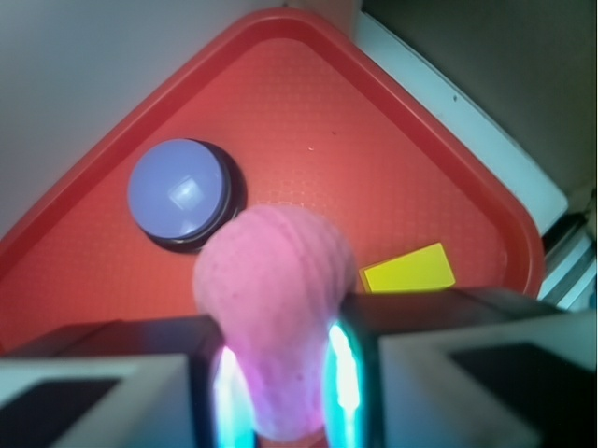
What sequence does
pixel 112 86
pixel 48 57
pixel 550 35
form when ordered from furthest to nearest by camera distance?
pixel 112 86 > pixel 48 57 > pixel 550 35

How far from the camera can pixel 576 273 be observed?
19.6 cm

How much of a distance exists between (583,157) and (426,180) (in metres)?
0.101

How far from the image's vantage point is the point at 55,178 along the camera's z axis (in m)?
0.251

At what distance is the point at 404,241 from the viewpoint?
218 millimetres

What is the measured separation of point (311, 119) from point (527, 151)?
164mm

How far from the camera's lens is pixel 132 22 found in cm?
19.6

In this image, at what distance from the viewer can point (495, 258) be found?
0.210 metres

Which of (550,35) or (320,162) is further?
(320,162)

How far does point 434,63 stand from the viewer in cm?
23.3

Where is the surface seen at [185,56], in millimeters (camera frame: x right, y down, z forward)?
(-79, -138, 241)

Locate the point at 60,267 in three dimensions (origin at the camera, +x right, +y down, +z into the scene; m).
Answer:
(-0.188, 0.033, 0.248)

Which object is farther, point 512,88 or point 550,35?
point 512,88

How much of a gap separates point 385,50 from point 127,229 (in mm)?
254

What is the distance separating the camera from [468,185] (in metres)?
0.211

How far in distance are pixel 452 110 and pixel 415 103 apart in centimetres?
4.1

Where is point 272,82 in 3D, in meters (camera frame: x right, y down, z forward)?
(-0.009, -0.119, 0.248)

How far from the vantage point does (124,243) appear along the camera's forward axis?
24.4 cm

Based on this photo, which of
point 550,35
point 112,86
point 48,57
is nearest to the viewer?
point 550,35

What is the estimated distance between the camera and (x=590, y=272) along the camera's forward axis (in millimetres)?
194

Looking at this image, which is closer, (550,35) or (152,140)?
(550,35)

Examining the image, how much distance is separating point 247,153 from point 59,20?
0.478 feet

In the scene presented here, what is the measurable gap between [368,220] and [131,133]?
201 millimetres
